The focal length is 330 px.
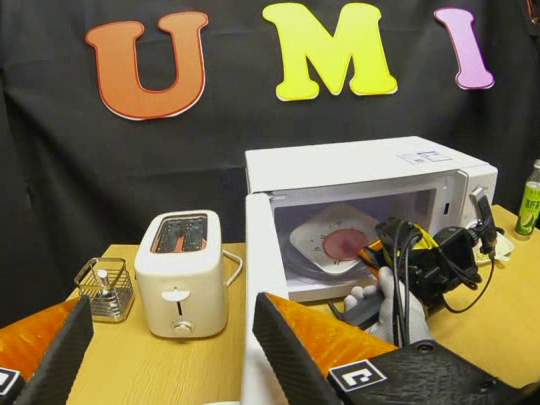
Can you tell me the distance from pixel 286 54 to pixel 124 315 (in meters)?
0.735

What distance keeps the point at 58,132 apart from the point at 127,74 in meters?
0.238

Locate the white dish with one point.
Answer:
[338, 238]

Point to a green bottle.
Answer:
(531, 198)

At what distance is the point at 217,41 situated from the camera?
67.2 centimetres

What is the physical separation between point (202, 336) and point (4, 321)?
583 millimetres

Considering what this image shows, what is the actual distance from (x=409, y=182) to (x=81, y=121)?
0.708 meters

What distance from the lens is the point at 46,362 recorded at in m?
0.074

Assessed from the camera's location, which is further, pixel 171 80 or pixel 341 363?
pixel 171 80

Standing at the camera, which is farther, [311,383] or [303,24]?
[303,24]

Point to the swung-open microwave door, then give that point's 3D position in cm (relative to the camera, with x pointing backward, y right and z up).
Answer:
[265,260], at (-26.5, -0.2, -5.5)

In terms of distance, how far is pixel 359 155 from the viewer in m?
0.566

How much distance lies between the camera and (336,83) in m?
0.761

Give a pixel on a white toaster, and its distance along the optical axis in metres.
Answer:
[181,270], 0.390 metres

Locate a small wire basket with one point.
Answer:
(105,288)

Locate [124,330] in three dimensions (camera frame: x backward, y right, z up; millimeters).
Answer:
(-449, -219, -248)

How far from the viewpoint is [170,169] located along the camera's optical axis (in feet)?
2.410

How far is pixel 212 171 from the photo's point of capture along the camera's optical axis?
75.8 centimetres

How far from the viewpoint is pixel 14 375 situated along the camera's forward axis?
0.058 m

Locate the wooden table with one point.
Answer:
(143,400)

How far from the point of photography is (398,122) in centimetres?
81.5

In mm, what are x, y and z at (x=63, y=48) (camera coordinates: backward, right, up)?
(-575, -487, 430)

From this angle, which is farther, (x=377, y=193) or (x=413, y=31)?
(x=413, y=31)
